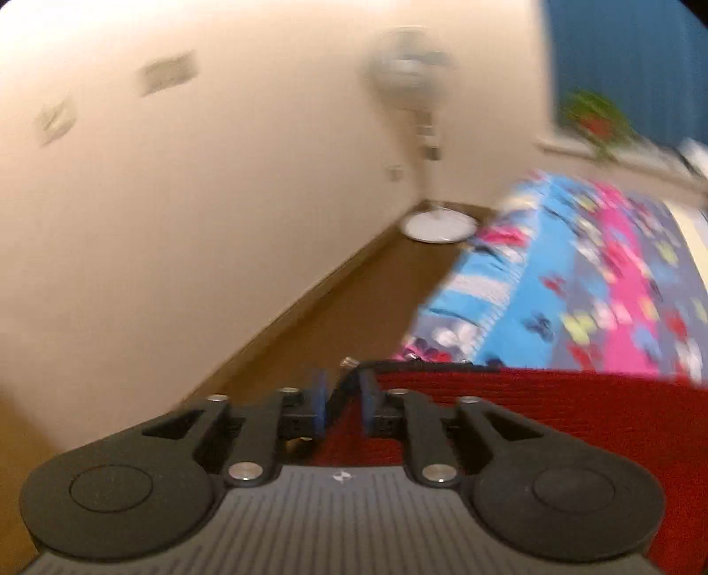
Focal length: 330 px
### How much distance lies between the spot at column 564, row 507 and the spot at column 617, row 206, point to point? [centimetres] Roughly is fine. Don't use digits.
One hundred seven centimetres

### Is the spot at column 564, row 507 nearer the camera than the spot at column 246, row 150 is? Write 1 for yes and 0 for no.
1

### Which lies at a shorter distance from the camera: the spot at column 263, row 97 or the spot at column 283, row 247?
The spot at column 263, row 97

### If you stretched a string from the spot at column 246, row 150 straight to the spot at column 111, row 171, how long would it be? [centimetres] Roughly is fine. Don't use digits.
Forty-seven centimetres

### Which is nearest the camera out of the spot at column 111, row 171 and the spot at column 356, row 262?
The spot at column 111, row 171

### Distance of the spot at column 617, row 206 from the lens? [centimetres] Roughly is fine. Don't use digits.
Seventy-one centimetres

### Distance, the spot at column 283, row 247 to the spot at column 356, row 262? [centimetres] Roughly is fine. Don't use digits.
Forty-six centimetres

